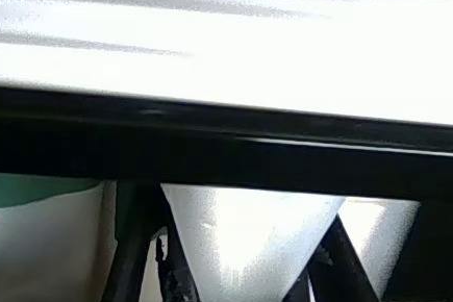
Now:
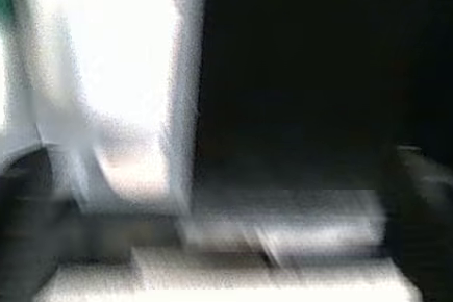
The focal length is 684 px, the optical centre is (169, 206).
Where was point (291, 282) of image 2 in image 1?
out of view
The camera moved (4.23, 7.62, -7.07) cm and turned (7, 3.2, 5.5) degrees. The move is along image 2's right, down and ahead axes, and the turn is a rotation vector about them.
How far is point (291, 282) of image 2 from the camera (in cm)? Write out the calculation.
In image 1: out of view, so can't triangulate
Depth ~ 30.0 cm
